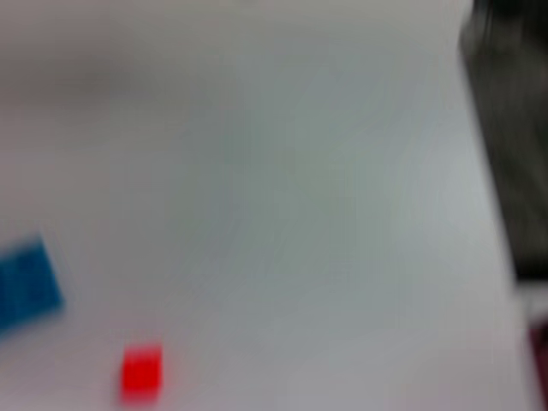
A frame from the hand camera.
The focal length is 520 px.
**Question:** Could you check which is nearer to the camera, the blue block at pixel (26, 287) or the surface at (181, 147)?
**Answer:** The blue block at pixel (26, 287), I think.

**Question:** The surface at (287, 44) or the red block at pixel (141, 371): which one is nearer the camera?
**Answer:** Looks like the red block at pixel (141, 371).

**Question:** Range to the surface at (246, 289)?
**Answer:** Looks like 267 mm.

